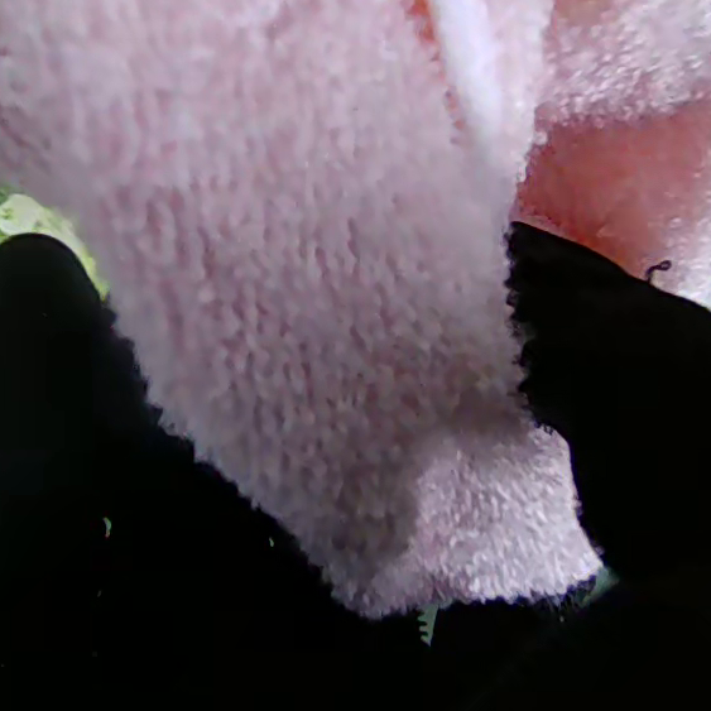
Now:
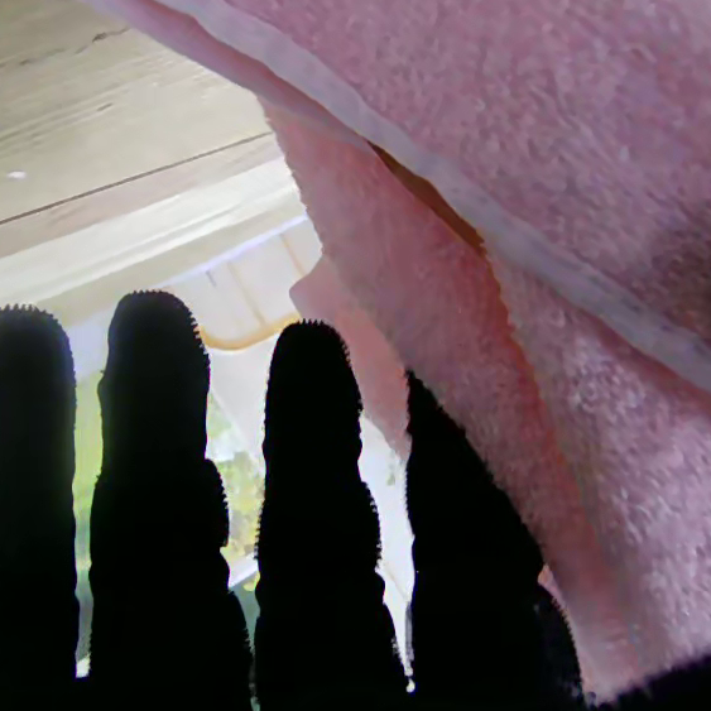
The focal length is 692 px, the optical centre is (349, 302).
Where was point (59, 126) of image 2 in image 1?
out of view
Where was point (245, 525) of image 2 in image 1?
hidden
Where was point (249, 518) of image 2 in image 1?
hidden
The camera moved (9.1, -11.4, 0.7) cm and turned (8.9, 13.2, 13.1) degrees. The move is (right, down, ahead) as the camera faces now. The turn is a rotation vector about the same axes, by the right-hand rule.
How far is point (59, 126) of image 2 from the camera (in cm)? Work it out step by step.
Match in image 1: out of view, so can't triangulate
Estimated depth ≈ 24.9 cm
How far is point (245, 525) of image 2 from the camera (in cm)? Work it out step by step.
Match in image 1: hidden, so can't triangulate
Estimated depth ≈ 50.1 cm
